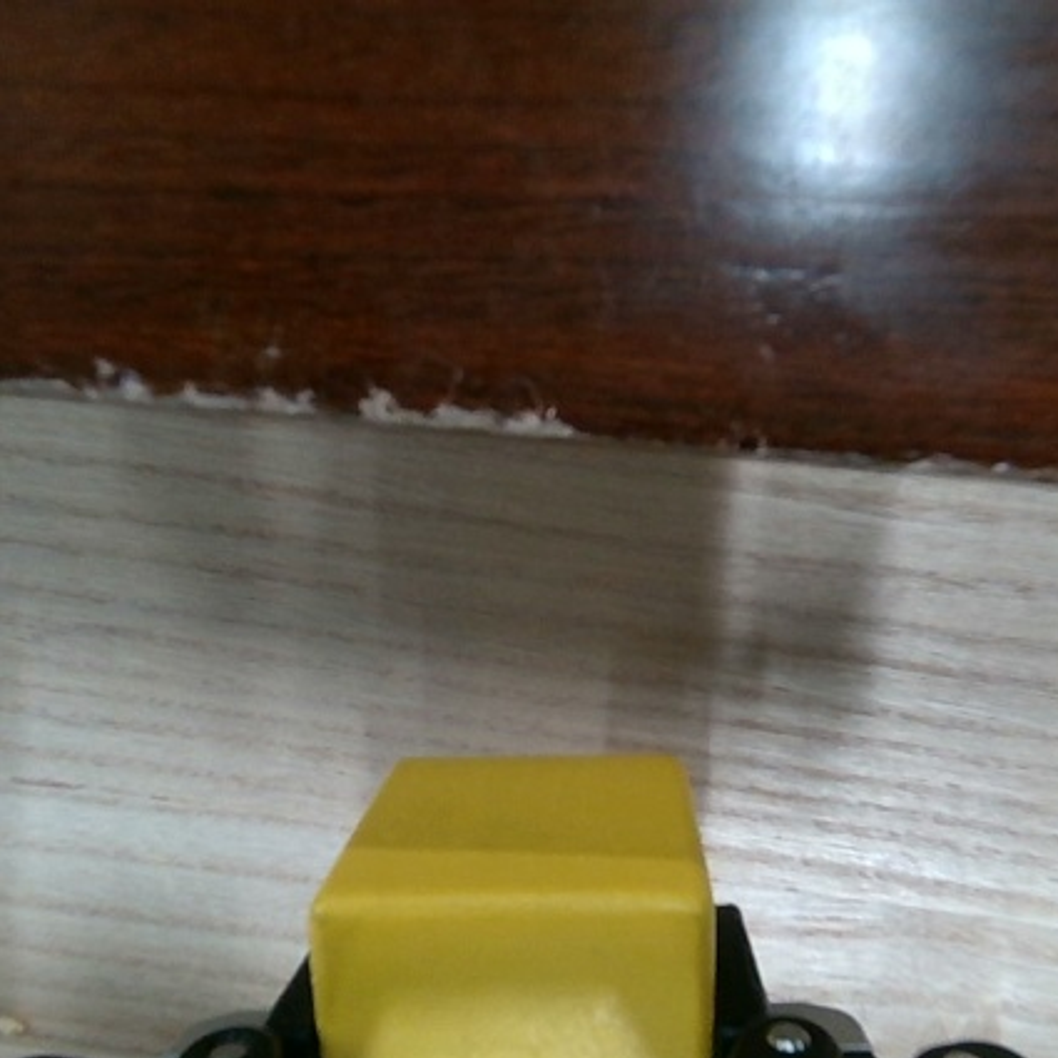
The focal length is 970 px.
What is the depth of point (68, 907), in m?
0.20
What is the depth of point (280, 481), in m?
0.18
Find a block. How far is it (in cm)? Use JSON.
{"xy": [511, 919], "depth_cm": 11.6}
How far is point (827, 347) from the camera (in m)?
0.09
